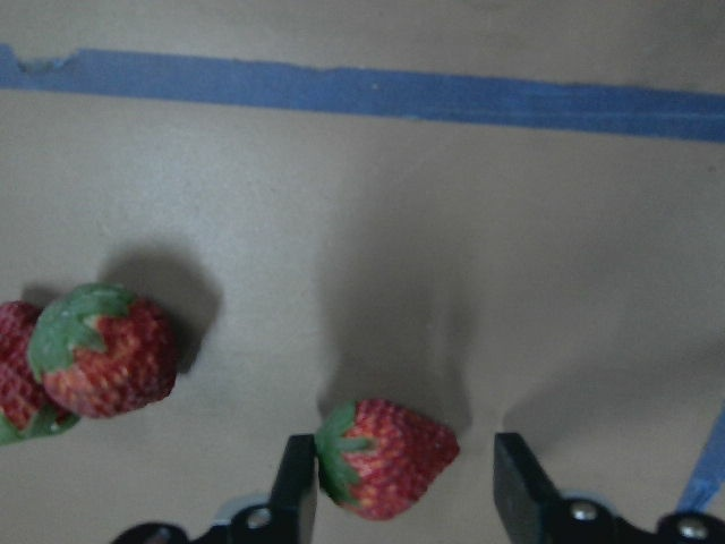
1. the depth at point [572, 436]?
15.0 cm
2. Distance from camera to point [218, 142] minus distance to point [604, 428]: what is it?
-2.5 cm
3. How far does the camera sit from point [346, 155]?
12.2 cm
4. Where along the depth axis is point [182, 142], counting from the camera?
12.4 cm
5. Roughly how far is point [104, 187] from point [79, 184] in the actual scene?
0.6 cm
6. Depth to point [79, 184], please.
13.1 cm
